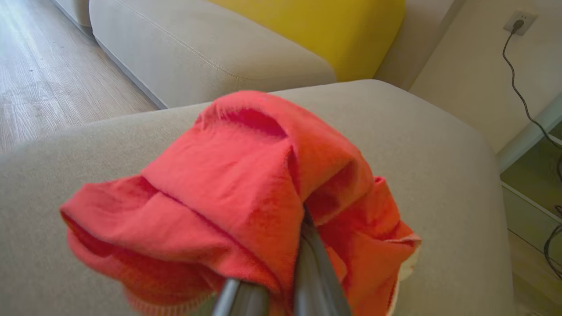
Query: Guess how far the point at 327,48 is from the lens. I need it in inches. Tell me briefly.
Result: From where the picture was taken, the point at 327,48 is about 33.1in away.
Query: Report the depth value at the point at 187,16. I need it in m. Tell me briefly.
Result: The point at 187,16 is at a depth of 0.761m.
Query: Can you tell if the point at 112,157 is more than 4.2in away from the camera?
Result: yes
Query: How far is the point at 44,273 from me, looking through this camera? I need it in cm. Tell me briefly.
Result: The distance between the lens and the point at 44,273 is 13.7cm.
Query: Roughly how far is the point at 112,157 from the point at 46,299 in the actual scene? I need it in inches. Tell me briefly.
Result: The point at 112,157 and the point at 46,299 are 5.0in apart.
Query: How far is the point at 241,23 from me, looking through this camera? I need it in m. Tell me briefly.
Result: The z-distance from the camera to the point at 241,23 is 0.844m.
